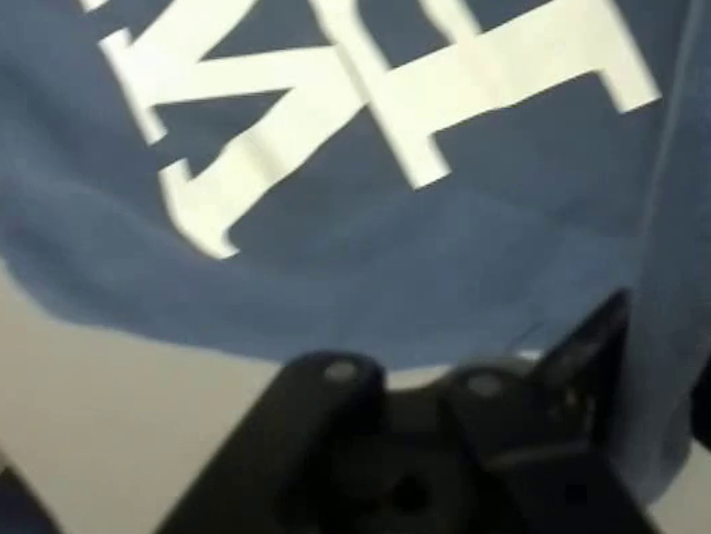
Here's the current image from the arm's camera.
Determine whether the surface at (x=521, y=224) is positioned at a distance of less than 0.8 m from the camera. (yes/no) yes
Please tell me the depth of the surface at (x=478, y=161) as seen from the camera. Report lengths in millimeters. 379
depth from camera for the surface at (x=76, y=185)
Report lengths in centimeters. 47.4
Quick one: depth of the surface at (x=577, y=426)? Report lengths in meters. 0.118
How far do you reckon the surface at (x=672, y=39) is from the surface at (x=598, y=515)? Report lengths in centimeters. 26.2
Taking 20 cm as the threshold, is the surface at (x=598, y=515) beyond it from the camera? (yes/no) no
